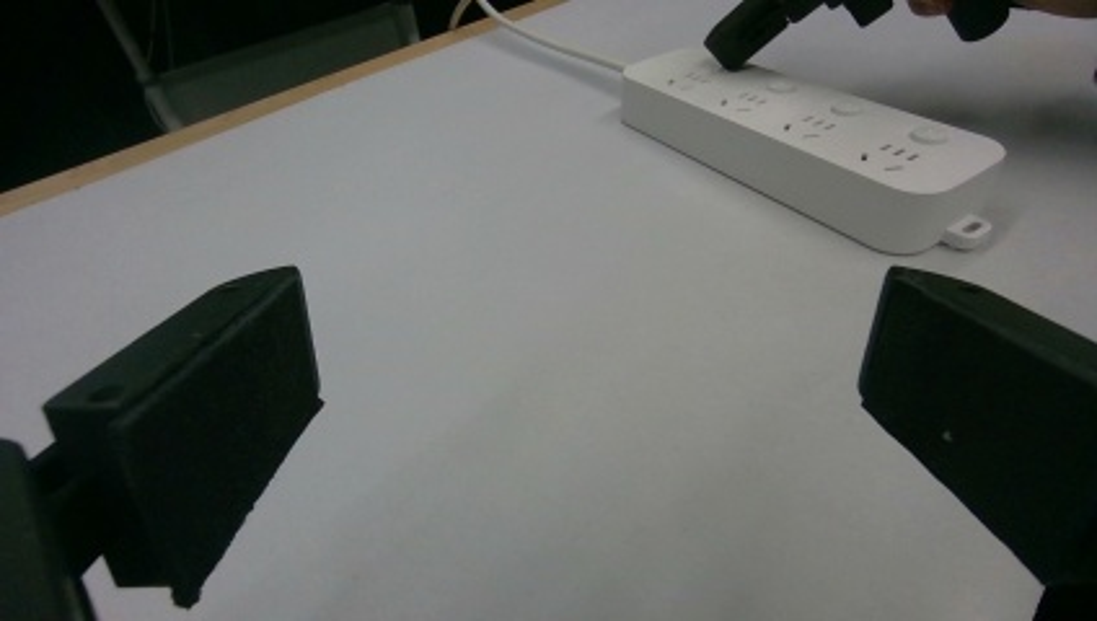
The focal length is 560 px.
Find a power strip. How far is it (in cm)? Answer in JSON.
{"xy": [816, 143], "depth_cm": 26.1}
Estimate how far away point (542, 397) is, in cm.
20.7
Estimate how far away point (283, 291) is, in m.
0.081
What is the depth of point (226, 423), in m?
0.070
